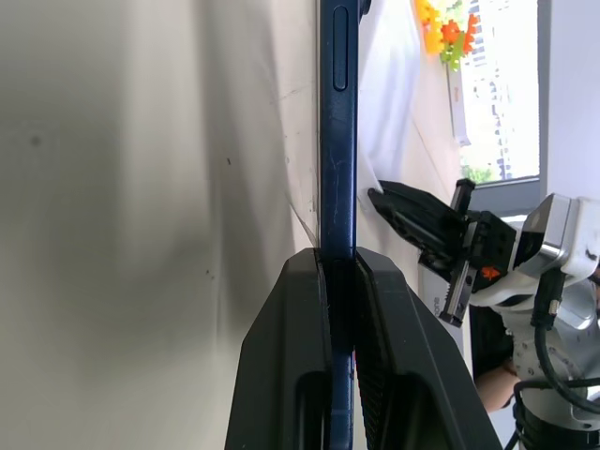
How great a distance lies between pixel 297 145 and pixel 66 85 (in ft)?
0.385

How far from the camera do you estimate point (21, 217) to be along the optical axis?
0.081 m

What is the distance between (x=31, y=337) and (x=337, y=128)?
8.4cm

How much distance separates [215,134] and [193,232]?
0.040 metres

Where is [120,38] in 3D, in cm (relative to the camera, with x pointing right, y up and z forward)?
(-5.3, 5.6, 10.8)

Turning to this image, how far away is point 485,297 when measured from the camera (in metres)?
0.251

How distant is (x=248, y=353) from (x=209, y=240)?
2.90 inches

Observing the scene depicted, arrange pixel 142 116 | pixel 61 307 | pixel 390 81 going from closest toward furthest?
pixel 61 307, pixel 142 116, pixel 390 81

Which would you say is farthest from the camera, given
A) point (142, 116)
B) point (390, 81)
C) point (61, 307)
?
point (390, 81)

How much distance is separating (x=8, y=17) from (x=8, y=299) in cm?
6.4

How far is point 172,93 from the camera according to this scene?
0.408ft

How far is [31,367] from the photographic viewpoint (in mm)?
80

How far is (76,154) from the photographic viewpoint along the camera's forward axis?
0.093 m

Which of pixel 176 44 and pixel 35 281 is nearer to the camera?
pixel 35 281

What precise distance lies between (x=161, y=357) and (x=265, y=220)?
0.240ft

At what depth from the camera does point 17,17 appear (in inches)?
3.34

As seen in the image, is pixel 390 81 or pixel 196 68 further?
pixel 390 81

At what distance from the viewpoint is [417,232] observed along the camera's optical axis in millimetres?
252

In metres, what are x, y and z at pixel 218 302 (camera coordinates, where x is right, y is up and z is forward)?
(-0.030, -0.027, 0.133)

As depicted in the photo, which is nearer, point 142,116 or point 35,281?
point 35,281

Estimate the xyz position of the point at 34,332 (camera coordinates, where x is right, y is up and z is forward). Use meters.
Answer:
(-0.060, -0.024, 0.082)

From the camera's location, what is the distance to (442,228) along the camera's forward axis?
253mm

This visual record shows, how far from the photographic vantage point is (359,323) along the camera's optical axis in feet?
0.271
